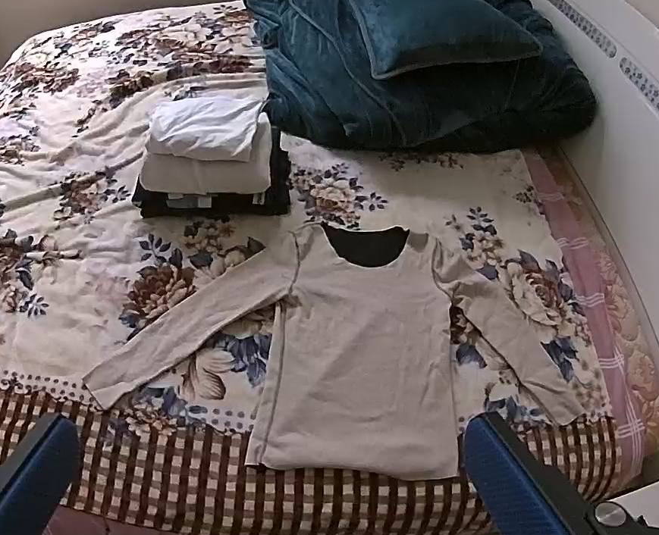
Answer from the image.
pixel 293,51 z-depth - 1261 mm
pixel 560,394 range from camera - 728 mm
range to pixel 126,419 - 639 mm
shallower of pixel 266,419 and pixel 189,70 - Pixel 266,419
